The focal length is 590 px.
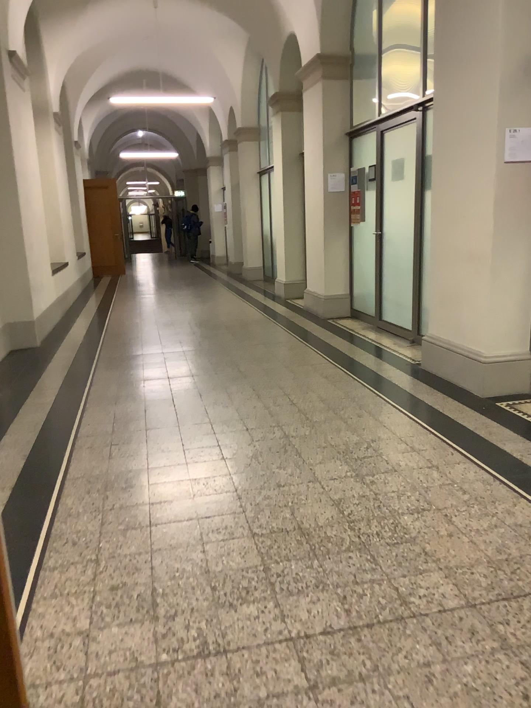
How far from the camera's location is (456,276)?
13.9ft

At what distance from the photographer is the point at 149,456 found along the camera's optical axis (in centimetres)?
319

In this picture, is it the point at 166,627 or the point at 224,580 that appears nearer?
the point at 166,627

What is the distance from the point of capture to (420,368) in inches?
186

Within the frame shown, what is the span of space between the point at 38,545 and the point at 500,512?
1888 mm

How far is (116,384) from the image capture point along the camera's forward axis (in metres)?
4.56

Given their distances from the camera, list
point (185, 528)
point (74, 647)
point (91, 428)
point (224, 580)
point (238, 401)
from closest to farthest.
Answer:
point (74, 647)
point (224, 580)
point (185, 528)
point (91, 428)
point (238, 401)

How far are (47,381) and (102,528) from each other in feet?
8.64

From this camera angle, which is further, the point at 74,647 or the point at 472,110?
the point at 472,110

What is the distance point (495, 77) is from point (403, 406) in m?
2.11

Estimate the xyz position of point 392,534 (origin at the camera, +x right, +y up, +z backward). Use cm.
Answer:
(51, -74, -231)

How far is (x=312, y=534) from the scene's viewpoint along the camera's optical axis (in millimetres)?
2342

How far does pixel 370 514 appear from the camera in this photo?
247cm

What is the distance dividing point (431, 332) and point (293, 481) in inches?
94.7

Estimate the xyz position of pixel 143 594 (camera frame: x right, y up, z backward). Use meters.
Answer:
(-0.41, -0.84, -1.99)

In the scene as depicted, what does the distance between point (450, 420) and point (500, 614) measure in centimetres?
180

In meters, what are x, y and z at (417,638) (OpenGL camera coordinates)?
(0.45, -0.87, -1.73)

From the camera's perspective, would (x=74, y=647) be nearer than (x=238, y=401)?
Yes

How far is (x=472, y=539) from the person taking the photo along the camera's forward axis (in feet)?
7.37

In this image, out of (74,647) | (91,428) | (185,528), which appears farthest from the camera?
(91,428)

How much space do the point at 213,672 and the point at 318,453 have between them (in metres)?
1.60

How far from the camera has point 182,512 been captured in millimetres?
2557

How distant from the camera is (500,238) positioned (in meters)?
3.70
